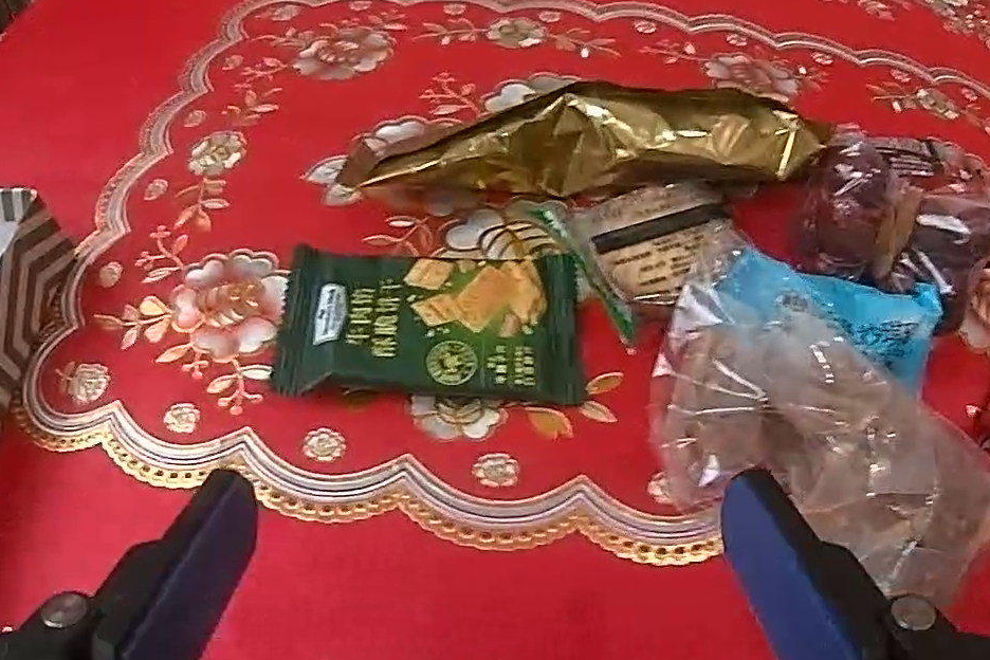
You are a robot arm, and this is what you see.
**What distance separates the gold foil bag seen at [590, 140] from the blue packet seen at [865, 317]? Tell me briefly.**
Roughly 11 cm in a straight line.

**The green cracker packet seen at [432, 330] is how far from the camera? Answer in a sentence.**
The green cracker packet seen at [432, 330] sits about 20 cm away.

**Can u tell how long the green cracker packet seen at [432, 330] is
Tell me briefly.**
Somewhere around 10 cm.

